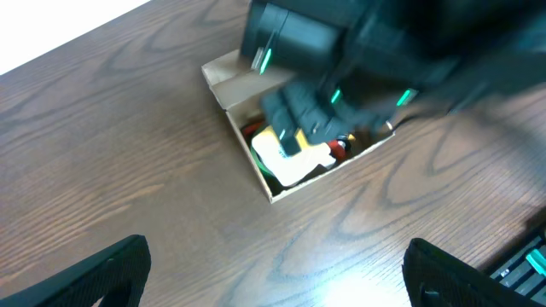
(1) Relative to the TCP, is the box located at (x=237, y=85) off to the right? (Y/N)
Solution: N
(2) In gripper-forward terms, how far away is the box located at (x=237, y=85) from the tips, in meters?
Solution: Around 0.363 m
